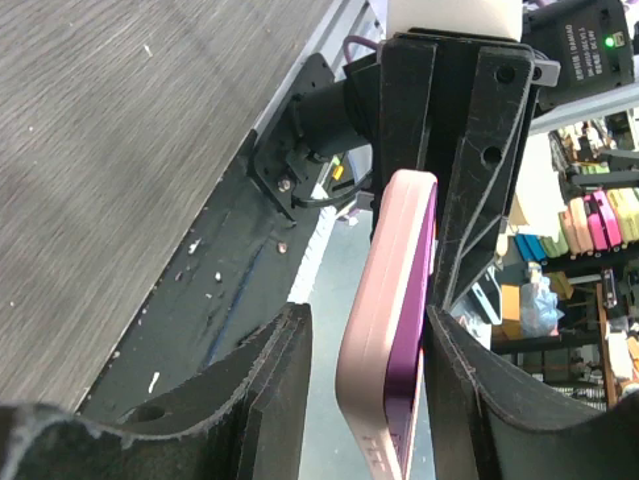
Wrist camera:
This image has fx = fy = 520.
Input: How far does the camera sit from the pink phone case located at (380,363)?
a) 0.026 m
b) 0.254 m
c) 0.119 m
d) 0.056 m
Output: c
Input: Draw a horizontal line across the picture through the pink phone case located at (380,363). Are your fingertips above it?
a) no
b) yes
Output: b
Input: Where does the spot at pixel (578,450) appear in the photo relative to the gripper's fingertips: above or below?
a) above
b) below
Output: b
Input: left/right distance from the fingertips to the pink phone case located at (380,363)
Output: 0.004 m to the right
